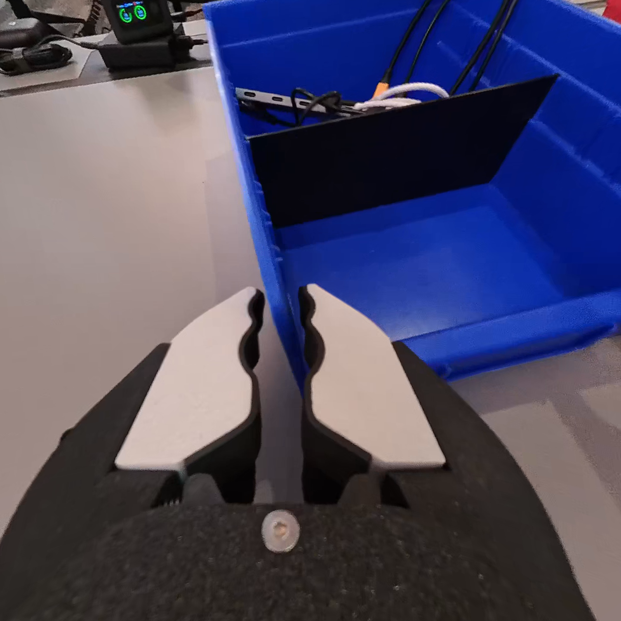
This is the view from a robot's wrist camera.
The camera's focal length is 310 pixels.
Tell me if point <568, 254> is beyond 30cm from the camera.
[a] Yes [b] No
[b] No
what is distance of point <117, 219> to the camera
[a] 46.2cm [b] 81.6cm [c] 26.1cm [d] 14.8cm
[c] 26.1cm
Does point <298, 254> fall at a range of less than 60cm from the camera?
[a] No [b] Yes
[b] Yes
